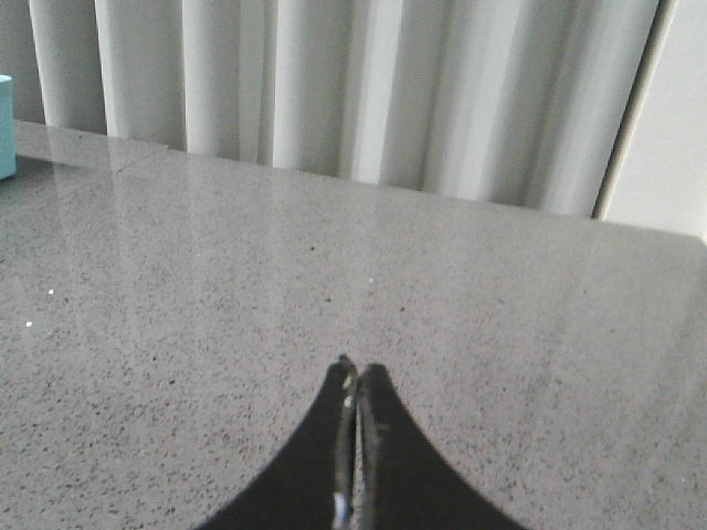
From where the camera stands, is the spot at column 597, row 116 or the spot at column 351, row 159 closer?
the spot at column 597, row 116

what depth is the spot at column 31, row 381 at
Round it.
approx. 32 centimeters

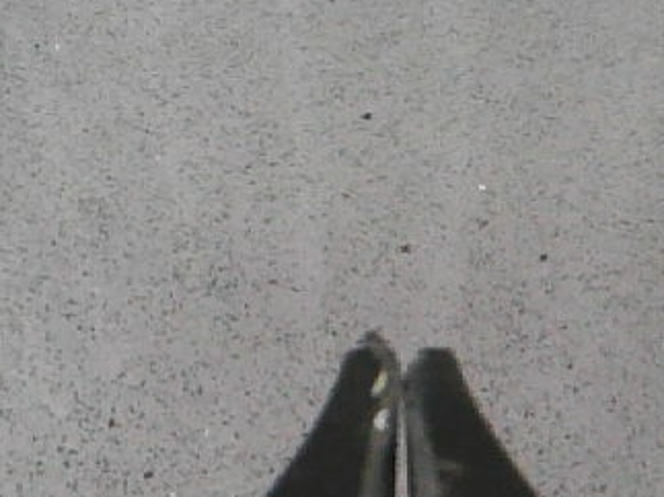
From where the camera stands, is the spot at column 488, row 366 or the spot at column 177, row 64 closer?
the spot at column 488, row 366

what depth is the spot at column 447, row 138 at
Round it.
approx. 49 centimeters

